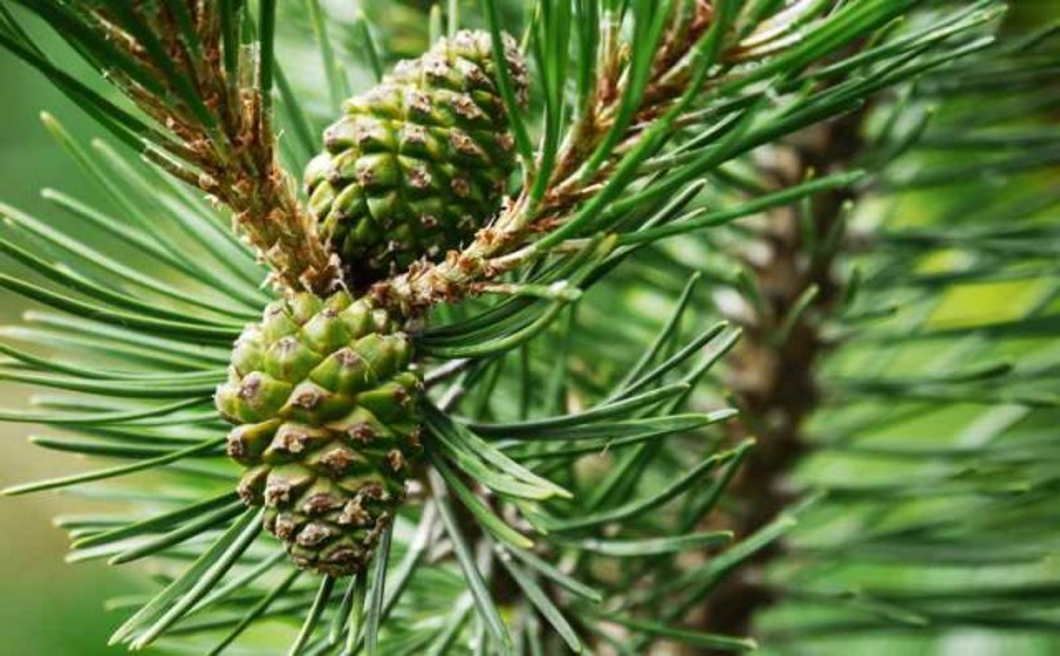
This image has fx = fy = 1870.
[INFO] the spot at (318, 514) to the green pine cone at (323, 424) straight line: 13 mm.
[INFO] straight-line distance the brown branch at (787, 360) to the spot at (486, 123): 151 mm.
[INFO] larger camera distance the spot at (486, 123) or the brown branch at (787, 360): The brown branch at (787, 360).
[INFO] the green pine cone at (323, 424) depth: 279 mm.
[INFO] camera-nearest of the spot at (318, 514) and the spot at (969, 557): The spot at (318, 514).
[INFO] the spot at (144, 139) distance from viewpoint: 285 mm.
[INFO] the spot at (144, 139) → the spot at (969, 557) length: 208 mm.
